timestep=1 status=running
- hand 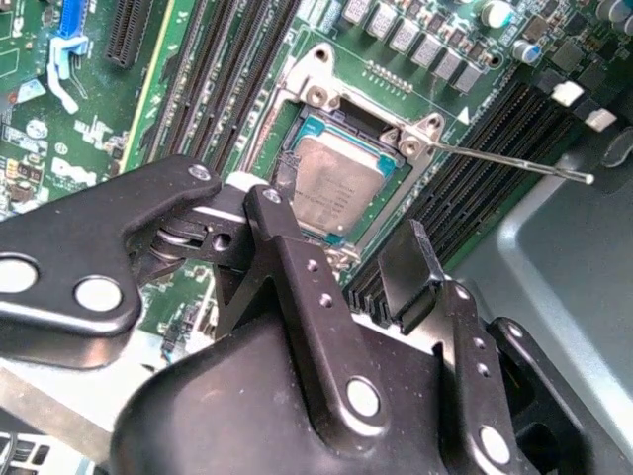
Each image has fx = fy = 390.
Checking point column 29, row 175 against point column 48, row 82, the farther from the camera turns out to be point column 29, row 175.
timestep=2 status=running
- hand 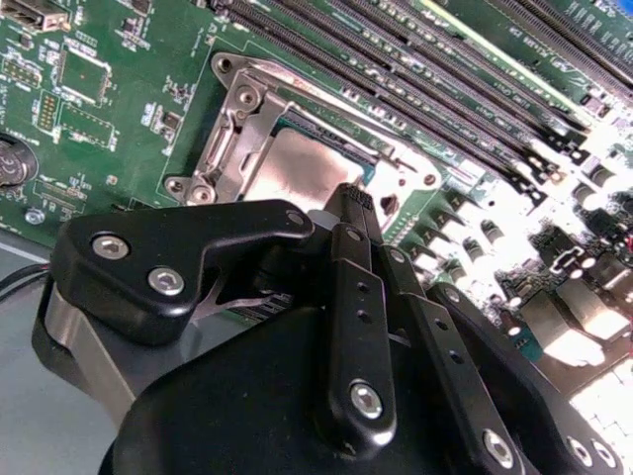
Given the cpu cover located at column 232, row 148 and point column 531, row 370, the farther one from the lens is the cpu cover located at column 232, row 148.
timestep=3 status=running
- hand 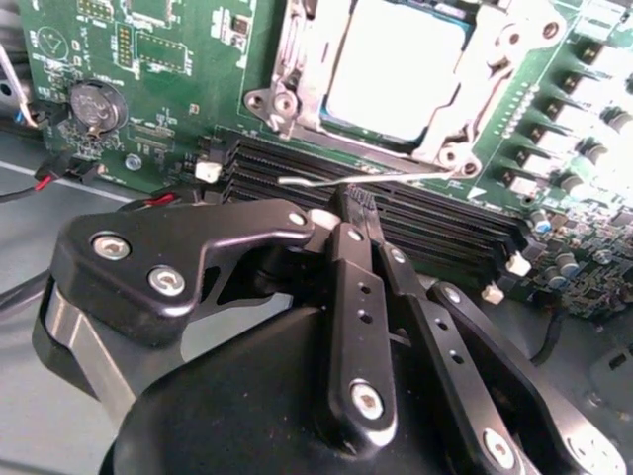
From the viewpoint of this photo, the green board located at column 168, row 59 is 15.5 centimeters away.
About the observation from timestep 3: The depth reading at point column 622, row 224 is 17.5 centimeters.
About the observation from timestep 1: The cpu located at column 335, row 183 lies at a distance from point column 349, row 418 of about 12.8 centimeters.
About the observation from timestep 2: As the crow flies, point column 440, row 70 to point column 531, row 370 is 10.4 centimeters.
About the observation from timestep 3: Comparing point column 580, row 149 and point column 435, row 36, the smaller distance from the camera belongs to point column 435, row 36.
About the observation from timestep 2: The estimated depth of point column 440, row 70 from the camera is 14.1 centimeters.
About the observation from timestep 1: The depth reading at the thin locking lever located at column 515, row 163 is 12.7 centimeters.
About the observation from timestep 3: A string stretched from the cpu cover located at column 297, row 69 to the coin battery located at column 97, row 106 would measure 8.8 centimeters.
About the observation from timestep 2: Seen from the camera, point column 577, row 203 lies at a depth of 17.3 centimeters.
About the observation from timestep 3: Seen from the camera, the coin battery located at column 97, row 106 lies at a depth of 16.4 centimeters.
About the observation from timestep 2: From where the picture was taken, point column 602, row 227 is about 17.3 centimeters away.
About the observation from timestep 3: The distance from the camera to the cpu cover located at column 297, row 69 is 14.6 centimeters.
